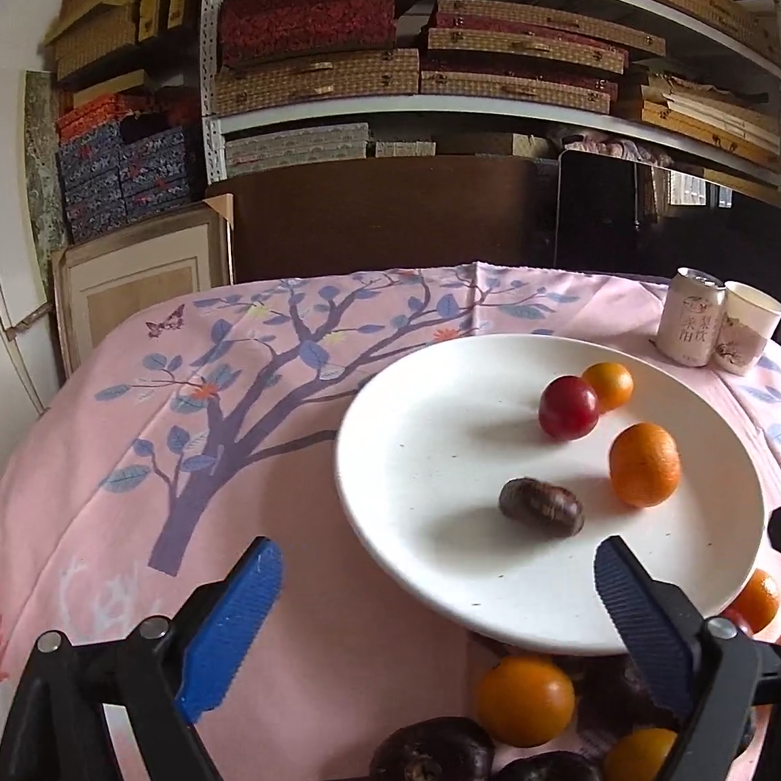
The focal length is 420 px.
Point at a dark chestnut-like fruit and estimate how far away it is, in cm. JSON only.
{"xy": [542, 506], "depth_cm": 19.4}
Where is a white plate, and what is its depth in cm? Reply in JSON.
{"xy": [416, 458], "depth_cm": 25.1}
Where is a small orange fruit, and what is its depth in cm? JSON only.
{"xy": [608, 386], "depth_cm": 27.6}
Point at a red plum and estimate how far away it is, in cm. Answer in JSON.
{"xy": [569, 407], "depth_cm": 24.6}
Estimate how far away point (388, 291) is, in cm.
46.3
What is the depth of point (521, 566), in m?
0.193
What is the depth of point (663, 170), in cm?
85.5
